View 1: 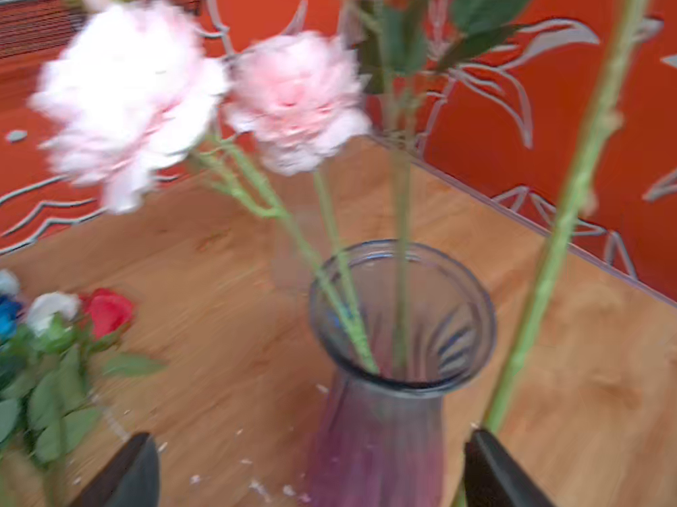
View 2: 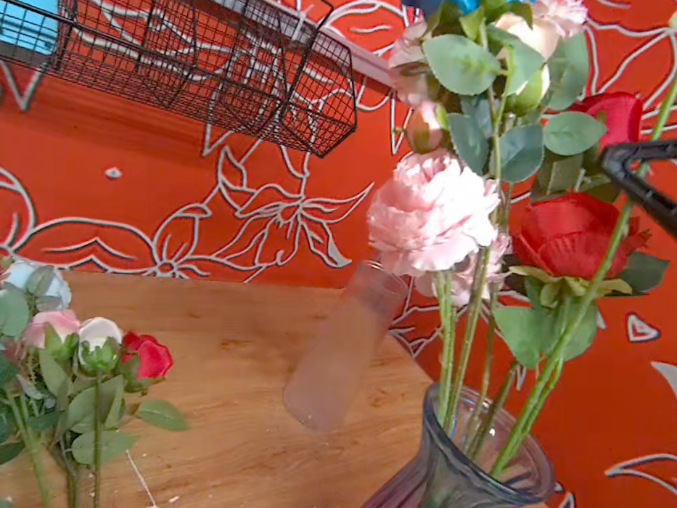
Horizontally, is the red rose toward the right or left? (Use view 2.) Left.
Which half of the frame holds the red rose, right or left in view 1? Left.
